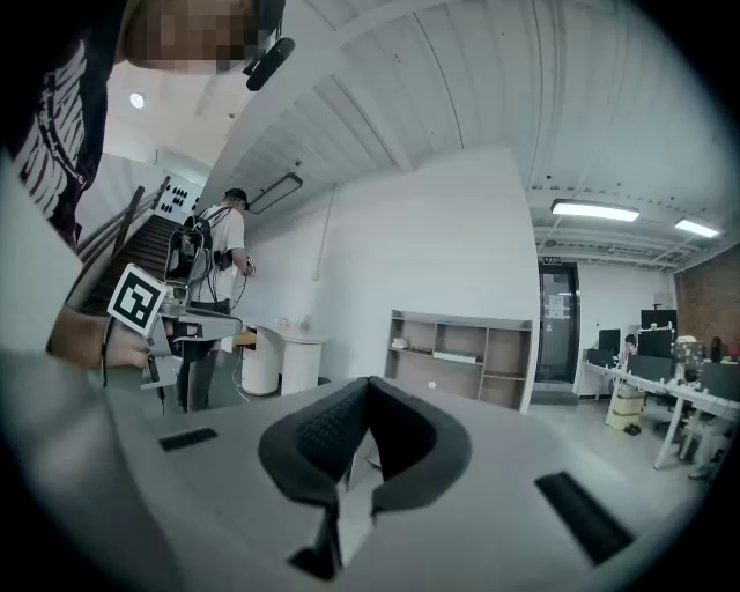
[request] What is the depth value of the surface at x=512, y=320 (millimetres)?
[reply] Depth: 896 mm.
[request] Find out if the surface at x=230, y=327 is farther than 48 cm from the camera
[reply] no
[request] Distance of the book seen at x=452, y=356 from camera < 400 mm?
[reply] no
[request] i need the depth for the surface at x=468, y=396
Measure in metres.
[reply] Around 0.946 m.
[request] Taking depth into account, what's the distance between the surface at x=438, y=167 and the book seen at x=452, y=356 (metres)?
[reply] That's roughly 1.576 m.
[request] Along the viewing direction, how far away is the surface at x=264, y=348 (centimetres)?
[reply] It's 152.8 cm away.
